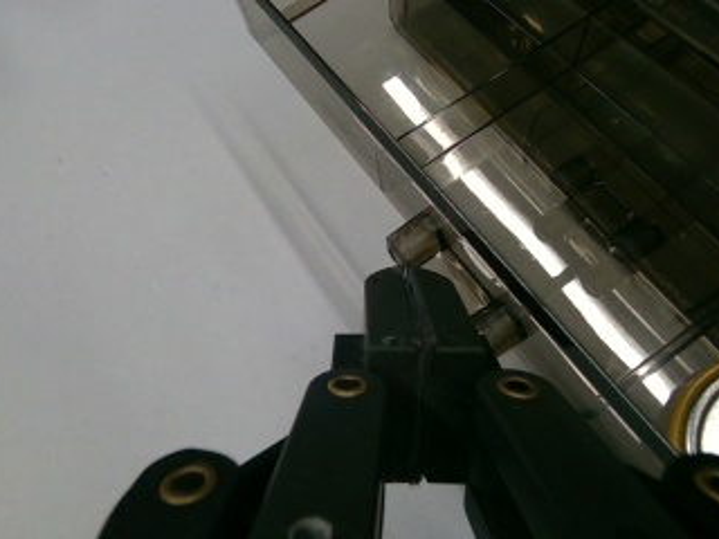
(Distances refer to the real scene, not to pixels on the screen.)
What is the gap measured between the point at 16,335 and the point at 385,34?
18.0cm

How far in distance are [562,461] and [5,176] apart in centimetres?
22.6

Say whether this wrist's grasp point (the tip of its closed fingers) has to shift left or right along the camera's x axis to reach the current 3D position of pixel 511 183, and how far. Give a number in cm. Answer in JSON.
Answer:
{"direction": "right", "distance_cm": 4.4}

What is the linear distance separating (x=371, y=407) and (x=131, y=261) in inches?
5.46

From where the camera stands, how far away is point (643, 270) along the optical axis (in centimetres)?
14.9

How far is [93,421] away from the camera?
15.1 cm

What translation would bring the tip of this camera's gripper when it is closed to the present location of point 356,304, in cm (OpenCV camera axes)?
(-0.9, 0.5, 4.4)

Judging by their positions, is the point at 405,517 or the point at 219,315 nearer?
the point at 405,517

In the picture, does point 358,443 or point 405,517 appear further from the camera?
point 405,517

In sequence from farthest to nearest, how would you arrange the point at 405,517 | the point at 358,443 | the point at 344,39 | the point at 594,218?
the point at 344,39 → the point at 594,218 → the point at 405,517 → the point at 358,443

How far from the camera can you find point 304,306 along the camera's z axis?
0.519 ft

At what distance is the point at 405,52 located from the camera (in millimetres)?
197

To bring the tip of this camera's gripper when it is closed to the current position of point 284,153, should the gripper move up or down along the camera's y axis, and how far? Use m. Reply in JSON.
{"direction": "up", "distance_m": 0.050}

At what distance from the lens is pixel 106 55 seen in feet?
0.713

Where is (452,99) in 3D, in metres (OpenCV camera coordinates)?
(0.035, -0.064, 0.184)

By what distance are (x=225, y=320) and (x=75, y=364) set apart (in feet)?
0.171

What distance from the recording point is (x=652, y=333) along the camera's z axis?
0.142m

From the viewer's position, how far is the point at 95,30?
0.739 ft

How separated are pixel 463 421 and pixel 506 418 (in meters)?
0.014

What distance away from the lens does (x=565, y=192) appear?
162 millimetres

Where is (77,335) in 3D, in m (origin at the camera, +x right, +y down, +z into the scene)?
(-0.095, 0.022, 0.163)

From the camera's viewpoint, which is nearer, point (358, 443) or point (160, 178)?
point (358, 443)

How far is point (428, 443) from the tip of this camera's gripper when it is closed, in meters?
0.043

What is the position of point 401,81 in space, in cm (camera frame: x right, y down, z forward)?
(1.6, -7.3, 19.1)

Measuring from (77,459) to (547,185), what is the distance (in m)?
0.173

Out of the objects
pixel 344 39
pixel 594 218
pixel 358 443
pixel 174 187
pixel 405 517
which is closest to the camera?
pixel 358 443

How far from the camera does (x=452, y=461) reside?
0.244 ft
